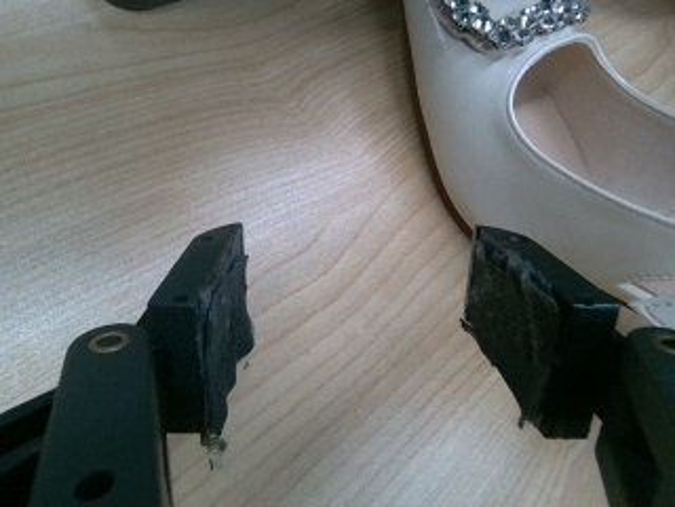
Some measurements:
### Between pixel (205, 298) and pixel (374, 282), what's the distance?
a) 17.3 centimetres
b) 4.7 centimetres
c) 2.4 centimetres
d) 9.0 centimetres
d)

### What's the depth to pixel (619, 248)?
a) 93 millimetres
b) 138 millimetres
b)

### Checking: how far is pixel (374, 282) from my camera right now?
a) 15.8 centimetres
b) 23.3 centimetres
a)

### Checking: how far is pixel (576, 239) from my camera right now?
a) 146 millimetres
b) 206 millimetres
a)

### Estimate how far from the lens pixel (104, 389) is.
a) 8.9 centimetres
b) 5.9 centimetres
b)

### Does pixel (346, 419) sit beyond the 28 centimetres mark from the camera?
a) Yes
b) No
b)

